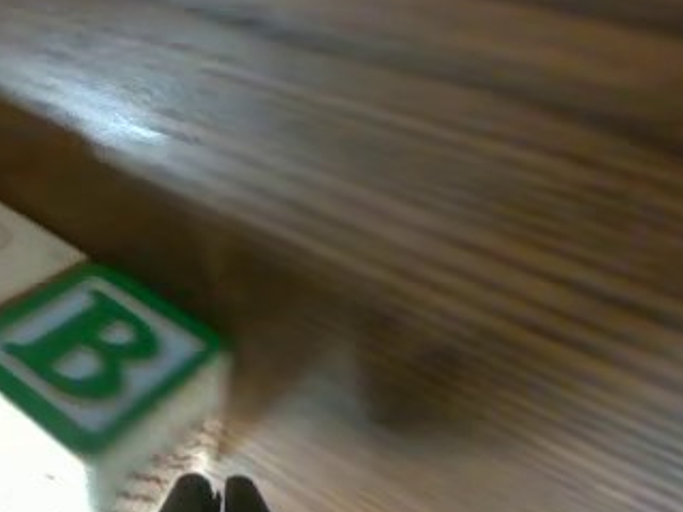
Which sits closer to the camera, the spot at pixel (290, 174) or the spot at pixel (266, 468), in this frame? the spot at pixel (290, 174)
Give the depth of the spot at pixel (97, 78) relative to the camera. 93mm
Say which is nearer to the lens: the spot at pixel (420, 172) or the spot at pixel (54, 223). the spot at pixel (420, 172)
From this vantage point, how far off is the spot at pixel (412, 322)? 84mm
